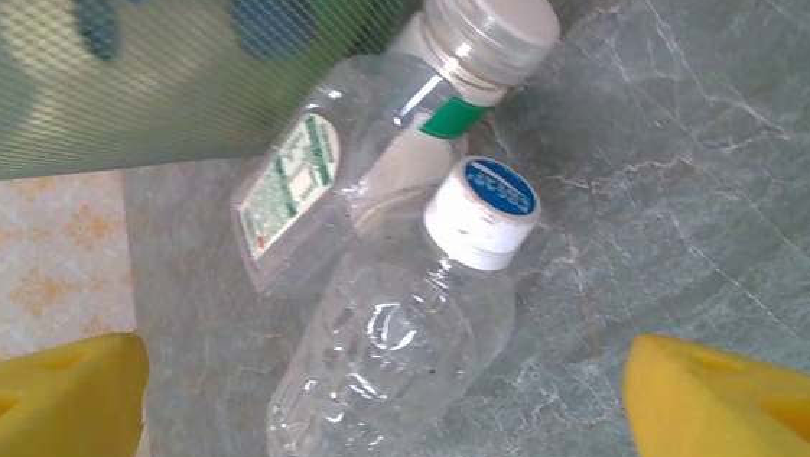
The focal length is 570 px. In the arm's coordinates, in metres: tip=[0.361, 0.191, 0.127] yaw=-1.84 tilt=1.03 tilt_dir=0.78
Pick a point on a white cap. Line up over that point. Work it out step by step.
White cap: at (478, 223)
Spot straight below the gripper: (702, 274)
Gap right in the picture ≈ -0.041 m
Gap up in the picture ≈ 0.014 m
Picture right, in the arm's axes = (cos(yaw), sin(yaw)) = (cos(-1.84), sin(-1.84)) = (-0.266, -0.964)
Picture up, in the arm's axes = (-sin(yaw), cos(yaw)) = (0.964, -0.266)
Move = gap right × picture right + gap up × picture up = -0.041 × (-0.266, -0.964) + 0.014 × (0.964, -0.266) = (0.024, 0.036) m
Target = tip + move = (0.361, 0.191) + (0.024, 0.036) = (0.385, 0.227) m
Distance to move = √(0.024² + 0.036²) = 0.043 m
Lined up before the move (within 0.02 m)? 0.043 ≥ 0.02, so no
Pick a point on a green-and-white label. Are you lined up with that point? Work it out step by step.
Green-and-white label: at (293, 181)
Spot straight below the gripper: (702, 274)
Gap right in the picture ≈ -0.120 m
Gap up in the picture ≈ 0.022 m
Picture right, in the arm's axes = (cos(yaw), sin(yaw)) = (cos(-1.84), sin(-1.84)) = (-0.266, -0.964)
Picture up, in the arm's axes = (-sin(yaw), cos(yaw)) = (0.964, -0.266)
Move = gap right × picture right + gap up × picture up = -0.120 × (-0.266, -0.964) + 0.022 × (0.964, -0.266) = (0.053, 0.110) m
Target = tip + move = (0.361, 0.191) + (0.053, 0.110) = (0.414, 0.301) m
Distance to move = √(0.053² + 0.110²) = 0.122 m
Lined up (within 0.02 m)? 0.122 ≥ 0.02, so no
